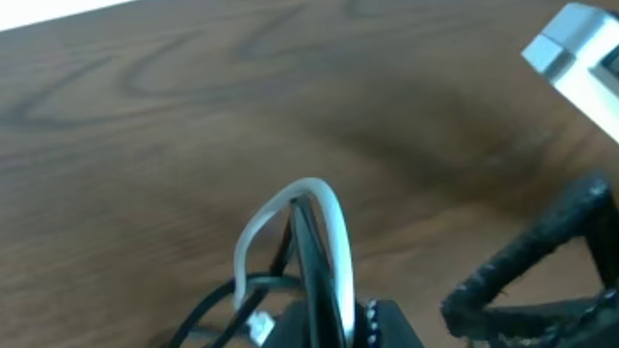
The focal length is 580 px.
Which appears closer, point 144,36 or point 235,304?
point 235,304

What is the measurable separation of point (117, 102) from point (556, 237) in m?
0.393

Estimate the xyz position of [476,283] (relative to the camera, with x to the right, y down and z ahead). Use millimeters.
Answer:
(63, 41, 217)

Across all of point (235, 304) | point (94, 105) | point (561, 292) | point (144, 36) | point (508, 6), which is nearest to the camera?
point (235, 304)

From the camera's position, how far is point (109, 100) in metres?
0.496

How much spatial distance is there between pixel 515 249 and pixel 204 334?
0.826ft

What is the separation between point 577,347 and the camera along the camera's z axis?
0.151 metres

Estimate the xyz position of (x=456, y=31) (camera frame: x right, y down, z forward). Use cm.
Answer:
(15.8, -15.3, 60.0)

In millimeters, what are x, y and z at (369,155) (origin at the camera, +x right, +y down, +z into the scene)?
(53, -17, 498)

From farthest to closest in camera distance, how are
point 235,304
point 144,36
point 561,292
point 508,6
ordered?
point 508,6 > point 144,36 > point 561,292 > point 235,304

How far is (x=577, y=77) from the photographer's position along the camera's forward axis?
14.6 centimetres

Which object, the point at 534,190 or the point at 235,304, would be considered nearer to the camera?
the point at 235,304

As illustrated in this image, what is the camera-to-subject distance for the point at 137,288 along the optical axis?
41.2 cm

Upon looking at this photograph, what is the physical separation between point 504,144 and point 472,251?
0.393 feet

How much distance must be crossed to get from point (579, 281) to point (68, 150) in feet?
1.374

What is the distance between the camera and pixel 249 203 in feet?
1.506

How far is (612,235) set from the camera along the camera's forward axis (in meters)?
0.201

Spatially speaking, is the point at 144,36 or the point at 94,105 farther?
the point at 144,36

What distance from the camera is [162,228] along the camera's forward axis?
439 mm

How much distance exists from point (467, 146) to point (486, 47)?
0.142m

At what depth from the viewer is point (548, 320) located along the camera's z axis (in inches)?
8.46

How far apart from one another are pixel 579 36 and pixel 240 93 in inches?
15.47

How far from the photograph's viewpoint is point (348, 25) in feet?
1.917
